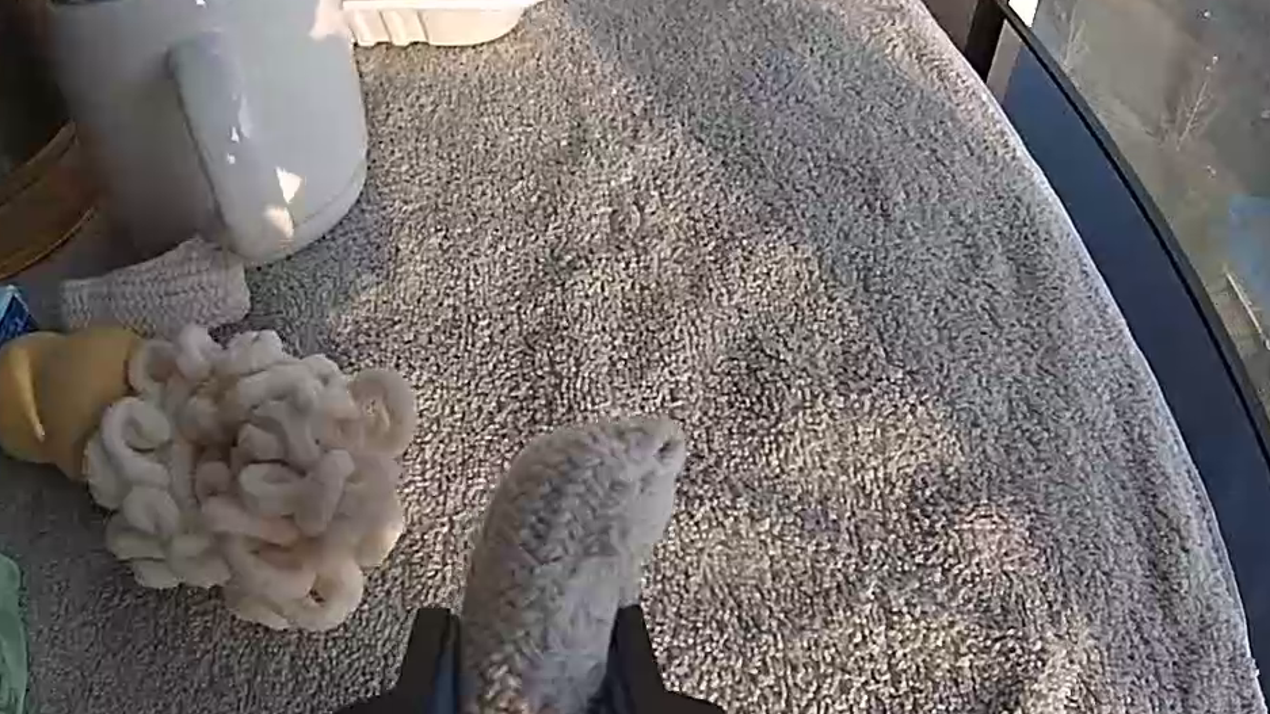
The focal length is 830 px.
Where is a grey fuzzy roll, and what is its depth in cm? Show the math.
Position in the image: (571, 580)
Edge pixels: (470, 552), (621, 609)
Size in the image = √((621 − 470)² + (609 − 552)²) = 161 px
Physical size ≈ 2.2 cm
Depth = focal length × physical size ÷ size in the image = 830 × 2.2 ÷ 161 = 11.3 cm
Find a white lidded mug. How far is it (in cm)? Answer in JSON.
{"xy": [212, 79], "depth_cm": 17.1}
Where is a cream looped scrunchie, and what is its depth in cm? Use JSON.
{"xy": [252, 485], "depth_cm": 15.5}
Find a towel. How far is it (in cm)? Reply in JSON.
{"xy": [794, 323], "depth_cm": 22.2}
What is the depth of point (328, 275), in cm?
23.6
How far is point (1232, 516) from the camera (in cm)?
17.5
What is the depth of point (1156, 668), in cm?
15.2
